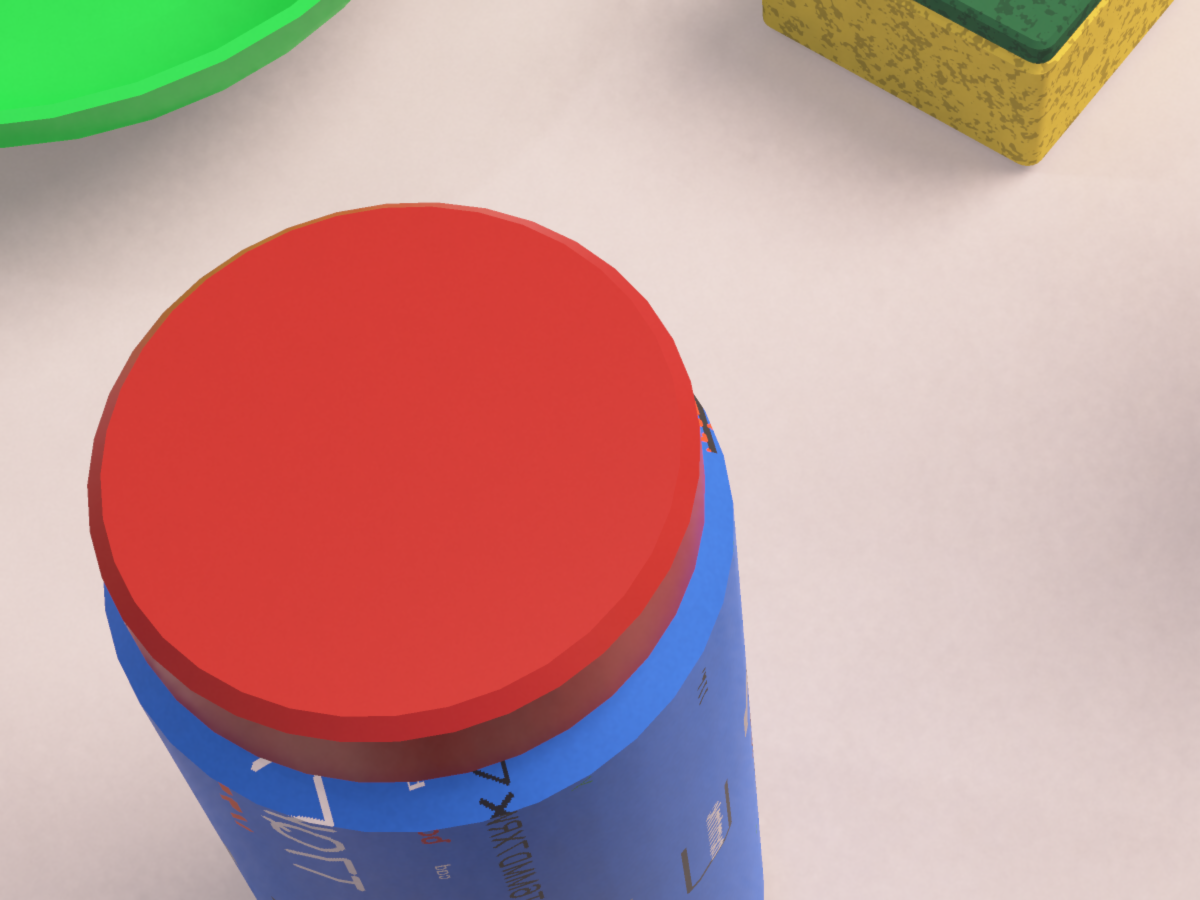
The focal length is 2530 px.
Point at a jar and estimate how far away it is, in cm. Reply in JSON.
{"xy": [432, 570], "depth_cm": 26.7}
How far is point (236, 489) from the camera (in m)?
0.274
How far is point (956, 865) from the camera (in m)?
0.405
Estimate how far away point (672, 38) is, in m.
0.493
